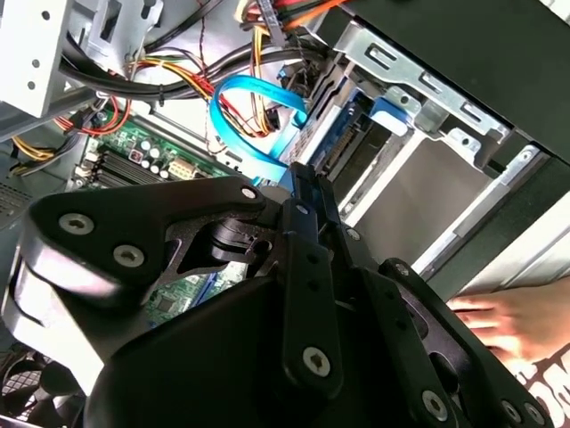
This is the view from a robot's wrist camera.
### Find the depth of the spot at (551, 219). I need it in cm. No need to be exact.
36 centimeters

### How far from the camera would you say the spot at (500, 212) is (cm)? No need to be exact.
16 centimeters

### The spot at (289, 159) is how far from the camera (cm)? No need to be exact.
22 centimeters

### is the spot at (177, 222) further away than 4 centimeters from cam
yes

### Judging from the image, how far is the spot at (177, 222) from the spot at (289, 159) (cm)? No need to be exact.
14 centimeters

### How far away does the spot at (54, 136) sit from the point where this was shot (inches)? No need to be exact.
13 inches

